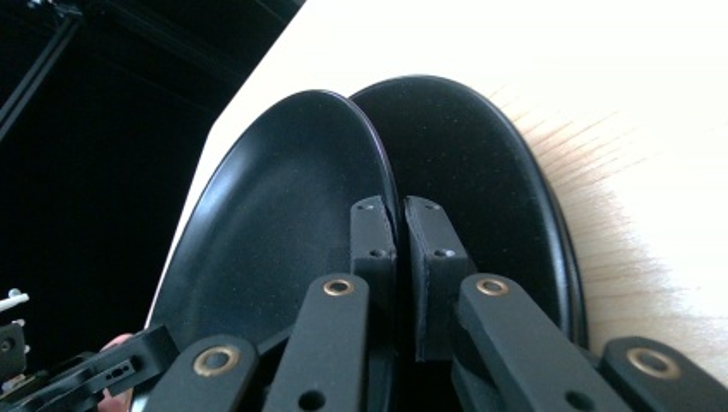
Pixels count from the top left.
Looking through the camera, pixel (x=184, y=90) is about 51.0 in away.
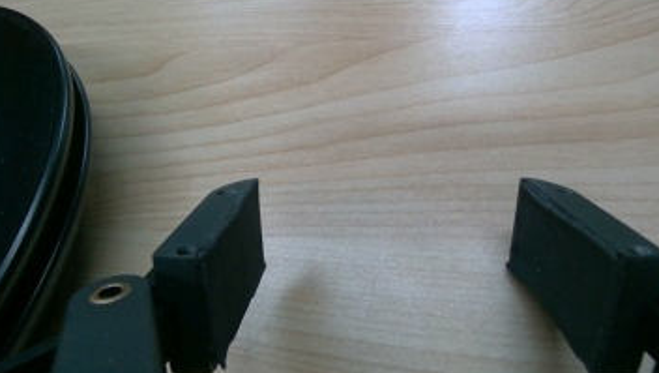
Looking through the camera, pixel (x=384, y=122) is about 5.4 in away.
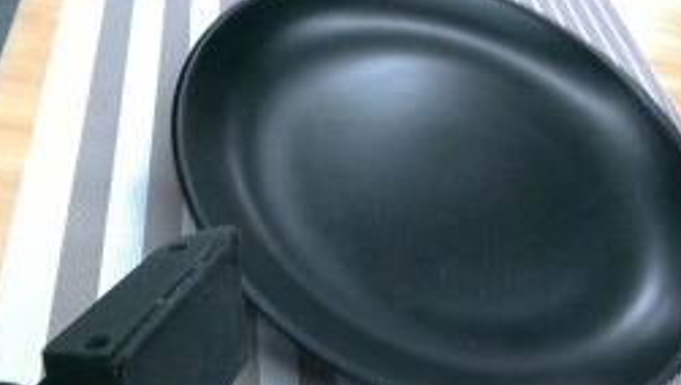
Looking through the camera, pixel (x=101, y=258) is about 7.5 in away.
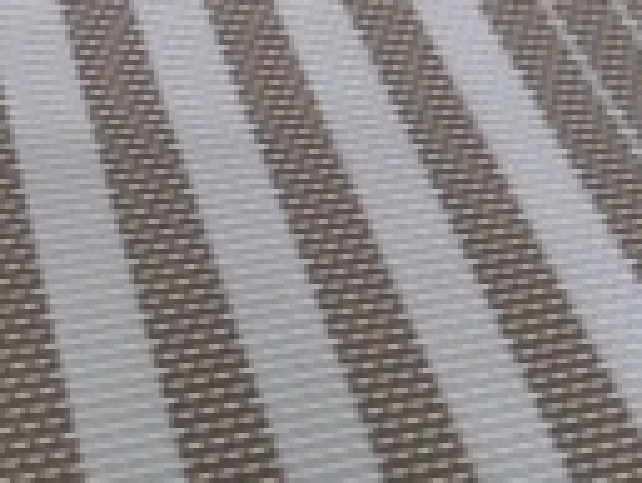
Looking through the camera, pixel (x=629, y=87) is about 7.0 in away.
